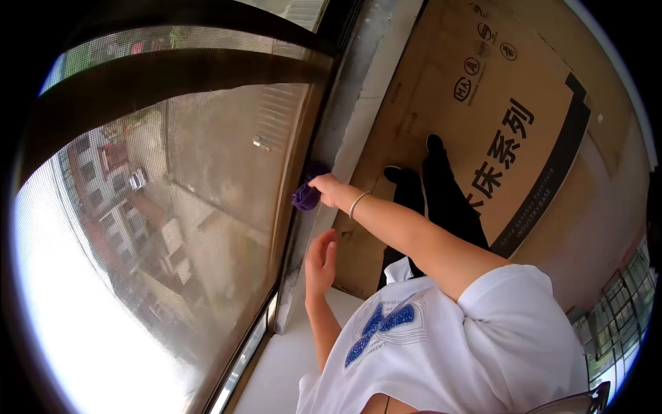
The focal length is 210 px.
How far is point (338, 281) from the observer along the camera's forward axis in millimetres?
1783

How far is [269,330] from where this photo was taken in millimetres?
1349

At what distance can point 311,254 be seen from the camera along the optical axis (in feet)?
1.375

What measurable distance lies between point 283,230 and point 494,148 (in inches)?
47.02

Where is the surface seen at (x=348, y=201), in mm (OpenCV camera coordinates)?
(17, -37, 429)

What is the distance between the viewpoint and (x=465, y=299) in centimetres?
18.5

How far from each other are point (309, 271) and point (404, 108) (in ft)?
3.246

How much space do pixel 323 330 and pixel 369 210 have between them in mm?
253

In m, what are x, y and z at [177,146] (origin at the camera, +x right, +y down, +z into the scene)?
(-6.549, -2.946, 6.326)

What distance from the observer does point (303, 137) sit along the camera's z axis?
469mm

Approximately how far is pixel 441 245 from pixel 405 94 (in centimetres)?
99.7

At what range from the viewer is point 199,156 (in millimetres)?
6123

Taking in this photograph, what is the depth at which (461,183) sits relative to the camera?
3.710 ft

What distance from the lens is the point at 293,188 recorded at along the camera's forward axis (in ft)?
1.845

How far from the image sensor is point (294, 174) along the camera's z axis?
534mm

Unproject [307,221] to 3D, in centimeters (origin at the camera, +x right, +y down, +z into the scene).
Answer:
(-10.8, 0.5, 71.7)
